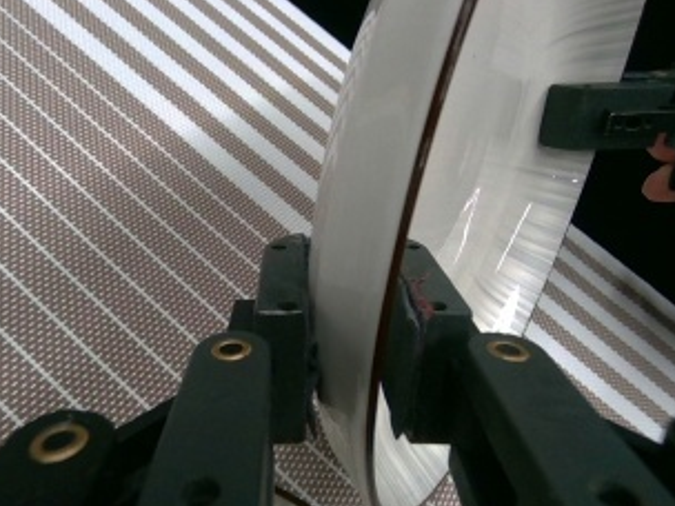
Looking through the camera, the spot at column 294, row 413 is about 8.0 centimeters away.
Looking through the camera, the spot at column 85, row 171 is about 16.9 centimeters away.
Looking through the camera, the spot at column 369, row 409 is about 7.7 centimeters away.
Looking through the camera, the spot at column 514, row 185 is about 23.5 centimeters away.
Looking through the camera, the spot at column 194, row 249 is about 17.3 centimeters away.
Looking through the camera, the spot at column 658, row 85 is about 21.4 centimeters away.
